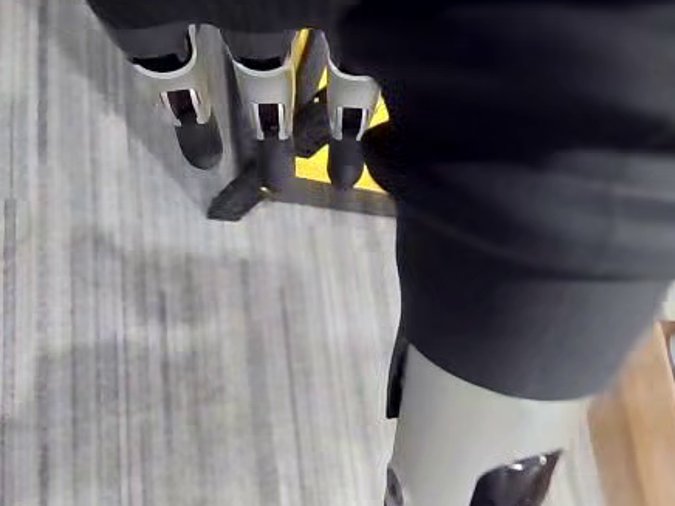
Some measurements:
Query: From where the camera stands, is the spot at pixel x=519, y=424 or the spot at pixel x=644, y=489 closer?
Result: The nearer one is the spot at pixel x=519, y=424.
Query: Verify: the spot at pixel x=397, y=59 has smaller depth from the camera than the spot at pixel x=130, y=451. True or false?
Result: True
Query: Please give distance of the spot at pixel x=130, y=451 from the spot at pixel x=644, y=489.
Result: Looks like 1.081 meters.
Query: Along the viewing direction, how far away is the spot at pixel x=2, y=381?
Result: I'd say 0.542 meters.
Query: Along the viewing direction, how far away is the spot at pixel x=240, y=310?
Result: Approximately 0.693 meters.
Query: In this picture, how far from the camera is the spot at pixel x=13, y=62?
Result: It's roughly 0.631 meters from the lens.
